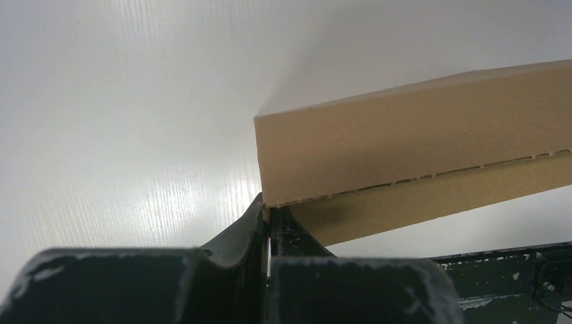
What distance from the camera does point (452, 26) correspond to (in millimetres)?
310

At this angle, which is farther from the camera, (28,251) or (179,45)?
(28,251)

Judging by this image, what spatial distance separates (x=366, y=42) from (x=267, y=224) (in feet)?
0.884

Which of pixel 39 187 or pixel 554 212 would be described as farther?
pixel 554 212

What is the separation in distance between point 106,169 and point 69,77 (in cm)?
9.8

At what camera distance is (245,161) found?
0.326m

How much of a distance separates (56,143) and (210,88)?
0.559ft

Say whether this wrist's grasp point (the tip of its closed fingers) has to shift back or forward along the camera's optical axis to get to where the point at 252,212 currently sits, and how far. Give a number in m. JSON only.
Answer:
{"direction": "back", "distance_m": 0.038}

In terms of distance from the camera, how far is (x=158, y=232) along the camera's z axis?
0.337m

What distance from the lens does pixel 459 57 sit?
32.0cm

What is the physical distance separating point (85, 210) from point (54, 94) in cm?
12.6

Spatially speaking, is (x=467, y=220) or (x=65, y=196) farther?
(x=467, y=220)

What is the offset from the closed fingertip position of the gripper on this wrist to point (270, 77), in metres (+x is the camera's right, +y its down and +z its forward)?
(-0.009, -0.107, 0.156)

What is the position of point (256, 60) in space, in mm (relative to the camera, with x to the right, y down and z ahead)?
(-29, -106, 299)

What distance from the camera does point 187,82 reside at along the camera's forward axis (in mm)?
297

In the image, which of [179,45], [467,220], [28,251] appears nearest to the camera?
[179,45]

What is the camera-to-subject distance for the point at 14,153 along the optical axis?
0.298 m

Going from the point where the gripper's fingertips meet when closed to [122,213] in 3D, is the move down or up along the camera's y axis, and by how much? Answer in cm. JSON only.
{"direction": "down", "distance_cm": 3.9}

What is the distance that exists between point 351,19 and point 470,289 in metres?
0.388

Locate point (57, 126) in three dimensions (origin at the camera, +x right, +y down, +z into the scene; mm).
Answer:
(-234, -38, 295)

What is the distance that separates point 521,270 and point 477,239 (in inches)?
3.46

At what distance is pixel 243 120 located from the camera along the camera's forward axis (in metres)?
0.313

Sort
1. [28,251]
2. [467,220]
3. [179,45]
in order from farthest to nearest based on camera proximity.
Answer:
[467,220], [28,251], [179,45]

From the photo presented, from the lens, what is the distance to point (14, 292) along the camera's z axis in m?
0.031

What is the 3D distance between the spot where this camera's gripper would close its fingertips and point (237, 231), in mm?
58

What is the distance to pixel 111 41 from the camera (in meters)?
0.280

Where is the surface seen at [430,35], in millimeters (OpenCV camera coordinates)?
(156, -138, 310)
